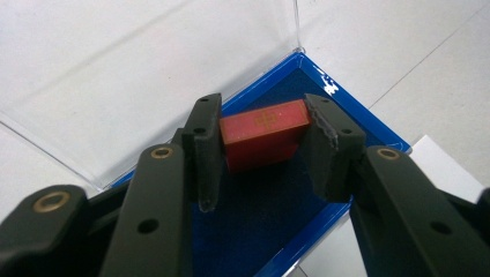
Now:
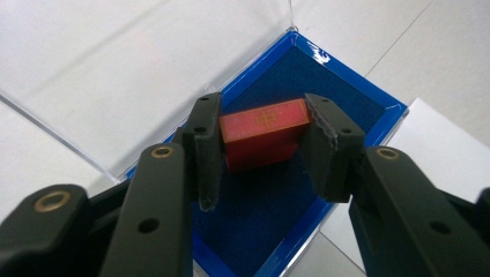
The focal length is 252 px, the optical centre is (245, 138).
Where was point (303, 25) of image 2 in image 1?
[314, 45]
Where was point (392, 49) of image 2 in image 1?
[406, 78]
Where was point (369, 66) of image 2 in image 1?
[377, 95]
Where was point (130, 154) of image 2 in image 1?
[122, 162]
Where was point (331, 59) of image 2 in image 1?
[335, 85]
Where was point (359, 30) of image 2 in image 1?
[373, 54]
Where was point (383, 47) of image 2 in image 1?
[396, 76]
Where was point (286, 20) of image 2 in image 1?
[294, 39]
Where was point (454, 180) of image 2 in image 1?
hidden
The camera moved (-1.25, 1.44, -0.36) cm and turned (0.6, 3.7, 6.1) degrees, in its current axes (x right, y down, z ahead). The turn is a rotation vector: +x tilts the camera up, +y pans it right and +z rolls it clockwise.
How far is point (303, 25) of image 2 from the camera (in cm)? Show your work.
Match in image 1: (314, 45)
Lens distortion: small
Without the rotation = (314, 45) rotated by (-0.6, -3.7, -6.1) degrees = (287, 43)
Shift in y = 43 − 25 = 18 px
Pixels from centre = 43 − 138 = -95 px
Depth = (focal length × move down − pixels from centre × move ahead) / shift = (252 × 1.44 − (-95) × (-0.36)) / 18 = (362.88 − 34.2) / 18 = 328.68 / 18 = 18.3 cm
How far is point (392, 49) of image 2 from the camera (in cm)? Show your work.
Match in image 1: (406, 78)
Lens distortion: small
Without the rotation = (406, 78) rotated by (-0.6, -3.7, -6.1) degrees = (377, 68)
Shift in y = 68 − 49 = 19 px
Pixels from centre = 68 − 138 = -70 px
Depth = (focal length × move down − pixels from centre × move ahead) / shift = (252 × 1.44 − (-70) × (-0.36)) / 19 = (362.88 − 25.2) / 19 = 337.68 / 19 = 17.8 cm
